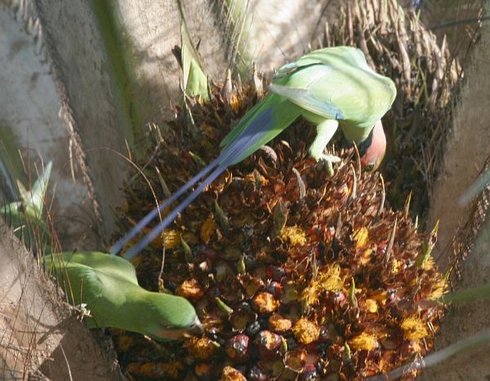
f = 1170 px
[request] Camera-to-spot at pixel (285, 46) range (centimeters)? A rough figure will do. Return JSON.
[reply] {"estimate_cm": 128}
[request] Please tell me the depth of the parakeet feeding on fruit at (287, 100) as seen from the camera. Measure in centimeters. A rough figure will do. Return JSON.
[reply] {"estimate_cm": 102}
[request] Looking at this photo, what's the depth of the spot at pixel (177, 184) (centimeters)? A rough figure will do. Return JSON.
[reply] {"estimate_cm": 102}
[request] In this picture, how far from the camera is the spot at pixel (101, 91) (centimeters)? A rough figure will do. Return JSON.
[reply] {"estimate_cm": 116}
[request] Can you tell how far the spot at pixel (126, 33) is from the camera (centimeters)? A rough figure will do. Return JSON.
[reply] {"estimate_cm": 113}
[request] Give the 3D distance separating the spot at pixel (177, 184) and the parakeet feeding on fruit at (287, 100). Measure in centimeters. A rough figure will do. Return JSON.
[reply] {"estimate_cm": 12}
